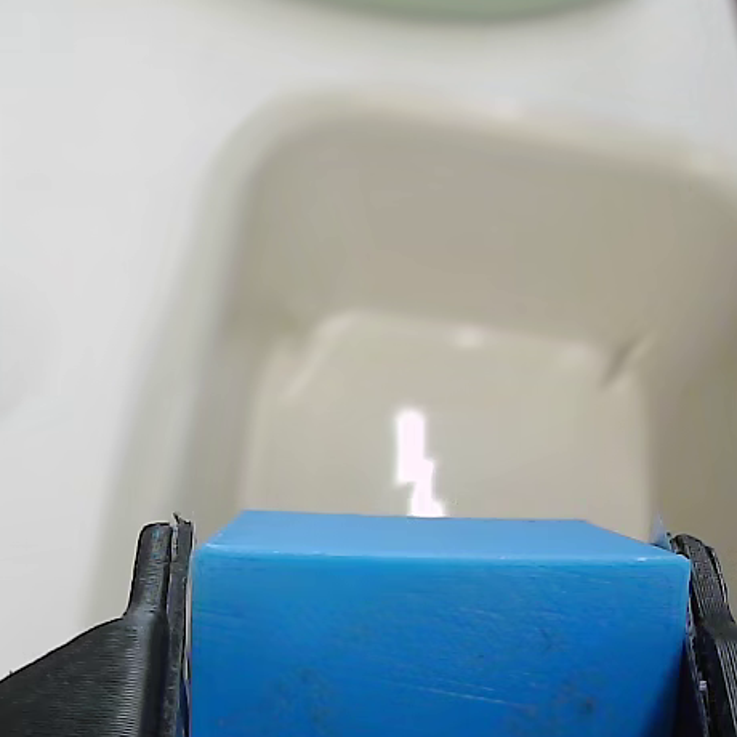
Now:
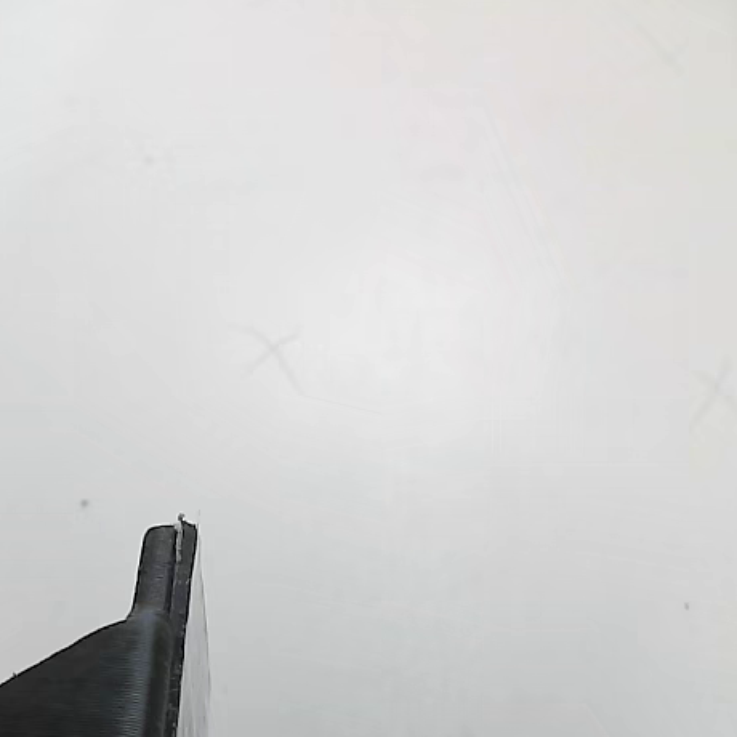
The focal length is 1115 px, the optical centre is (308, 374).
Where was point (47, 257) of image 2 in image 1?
out of view
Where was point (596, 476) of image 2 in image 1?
out of view
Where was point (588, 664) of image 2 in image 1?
out of view
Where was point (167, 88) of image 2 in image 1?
out of view
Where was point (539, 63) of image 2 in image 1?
out of view
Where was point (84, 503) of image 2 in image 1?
out of view
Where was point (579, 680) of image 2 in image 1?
out of view
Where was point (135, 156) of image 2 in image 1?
out of view
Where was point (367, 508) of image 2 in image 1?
out of view
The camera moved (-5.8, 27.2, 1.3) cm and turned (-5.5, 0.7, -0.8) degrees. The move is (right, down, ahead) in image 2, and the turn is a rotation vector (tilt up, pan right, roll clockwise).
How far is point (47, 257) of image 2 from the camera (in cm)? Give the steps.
Match in image 1: out of view, so can't triangulate
Depth by eye: about 29.6 cm
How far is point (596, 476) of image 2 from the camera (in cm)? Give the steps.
Match in image 1: out of view, so can't triangulate
Depth by eye: about 29.0 cm
